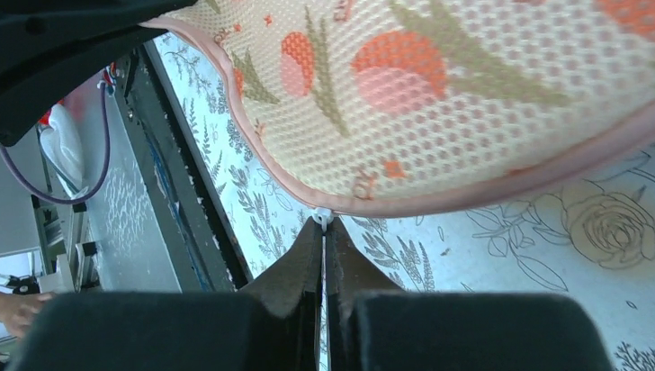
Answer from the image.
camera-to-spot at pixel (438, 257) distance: 189mm
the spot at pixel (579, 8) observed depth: 87mm
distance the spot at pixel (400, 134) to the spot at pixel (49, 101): 191mm
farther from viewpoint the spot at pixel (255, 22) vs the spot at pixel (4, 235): The spot at pixel (4, 235)
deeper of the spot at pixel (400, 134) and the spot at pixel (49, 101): The spot at pixel (49, 101)
